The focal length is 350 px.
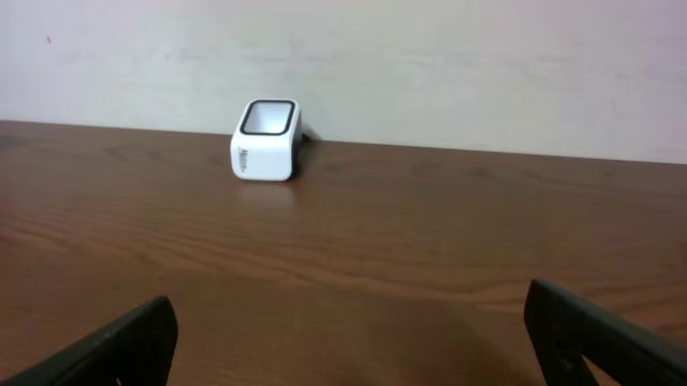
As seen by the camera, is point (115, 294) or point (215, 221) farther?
point (215, 221)

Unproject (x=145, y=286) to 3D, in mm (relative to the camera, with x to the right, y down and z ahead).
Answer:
(-184, 90, 326)

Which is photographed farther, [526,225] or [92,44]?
[92,44]

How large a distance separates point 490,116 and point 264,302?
445 millimetres

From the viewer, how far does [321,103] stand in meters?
0.584

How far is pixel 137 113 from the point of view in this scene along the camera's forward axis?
2.151 feet

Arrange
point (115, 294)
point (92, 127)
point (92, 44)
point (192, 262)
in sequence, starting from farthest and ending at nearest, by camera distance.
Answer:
point (92, 127) > point (92, 44) > point (192, 262) > point (115, 294)

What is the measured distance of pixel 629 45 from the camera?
47.3cm

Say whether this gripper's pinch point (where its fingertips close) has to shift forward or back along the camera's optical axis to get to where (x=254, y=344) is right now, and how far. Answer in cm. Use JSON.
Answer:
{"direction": "forward", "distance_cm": 18.0}

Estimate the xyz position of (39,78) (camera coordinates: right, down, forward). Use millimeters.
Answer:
(-574, -215, 657)

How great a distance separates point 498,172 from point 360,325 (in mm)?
353

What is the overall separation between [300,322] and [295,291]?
1.42 inches

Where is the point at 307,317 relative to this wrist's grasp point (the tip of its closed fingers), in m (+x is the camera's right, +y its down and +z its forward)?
(-0.028, 0.073, 0.203)

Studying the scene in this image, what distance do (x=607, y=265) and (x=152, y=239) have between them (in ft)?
1.585

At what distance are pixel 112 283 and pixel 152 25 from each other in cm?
44.2

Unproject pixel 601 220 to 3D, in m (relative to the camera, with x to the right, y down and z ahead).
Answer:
(0.316, 0.035, 0.417)

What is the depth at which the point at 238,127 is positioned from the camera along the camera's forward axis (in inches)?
19.10

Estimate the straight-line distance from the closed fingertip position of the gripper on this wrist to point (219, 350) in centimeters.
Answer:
21.8

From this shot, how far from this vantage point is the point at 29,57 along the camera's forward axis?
638 mm

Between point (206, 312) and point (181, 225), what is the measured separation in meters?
0.144

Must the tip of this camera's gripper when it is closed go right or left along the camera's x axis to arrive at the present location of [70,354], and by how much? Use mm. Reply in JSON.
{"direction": "left", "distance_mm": 51}

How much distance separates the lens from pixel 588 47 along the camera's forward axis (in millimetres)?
482

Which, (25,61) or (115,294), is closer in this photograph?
(115,294)

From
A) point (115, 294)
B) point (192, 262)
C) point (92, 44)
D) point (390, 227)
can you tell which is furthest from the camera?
point (92, 44)

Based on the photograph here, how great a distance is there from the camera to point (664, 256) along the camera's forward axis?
36.2 centimetres

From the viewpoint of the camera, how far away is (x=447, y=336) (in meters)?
0.282

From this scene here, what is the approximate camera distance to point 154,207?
443mm
